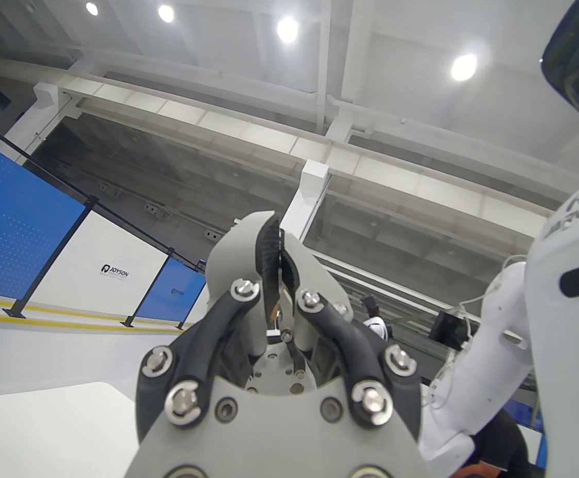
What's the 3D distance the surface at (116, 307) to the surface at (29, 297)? I'd say 93 cm.
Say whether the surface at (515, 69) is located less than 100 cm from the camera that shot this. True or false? False.
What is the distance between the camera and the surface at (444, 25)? Looks like 242 cm.
